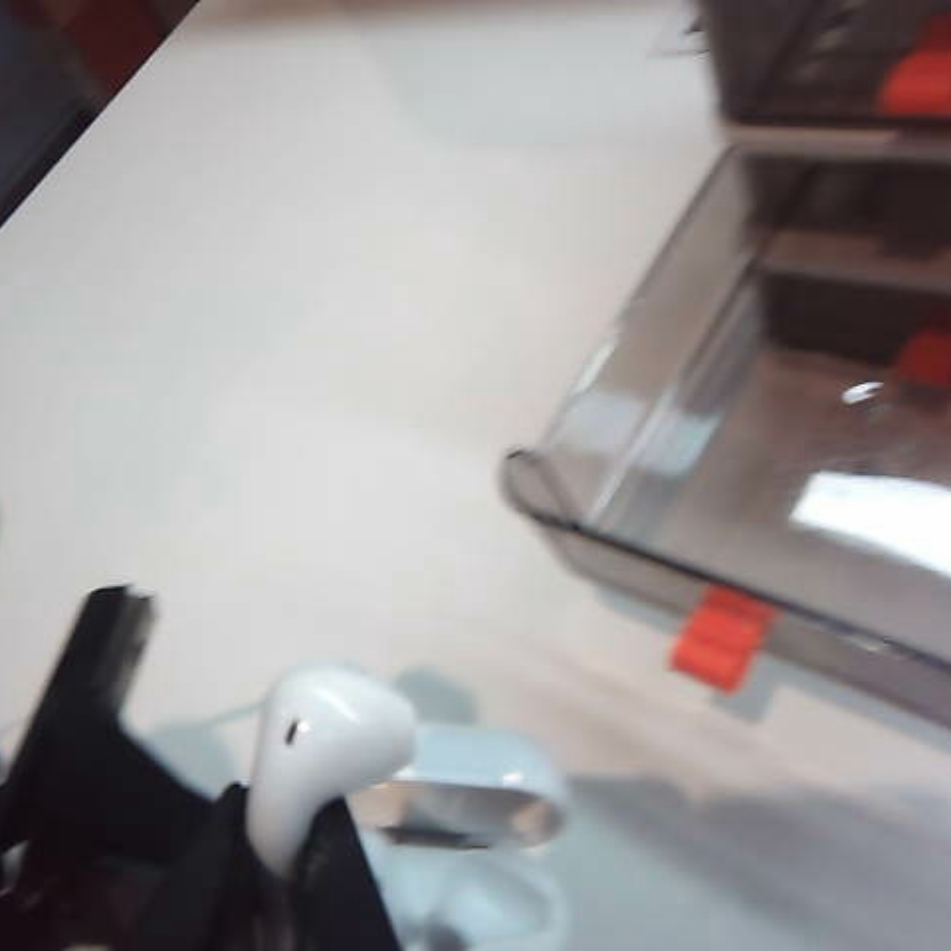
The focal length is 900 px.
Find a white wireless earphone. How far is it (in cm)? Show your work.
Position in the image: (319, 753)
Edge pixels: (246, 814), (383, 684)
Apparent span = sqrt((383 - 246)^2 + (814 - 684)^2) = 189 px
True span: about 1.9 cm
Distance from the camera = focal length * true span / apparent span = 900 * 1.9 / 189 = 9.0 cm
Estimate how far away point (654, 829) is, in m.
0.264
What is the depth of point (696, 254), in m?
0.268
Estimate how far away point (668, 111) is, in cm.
43.6
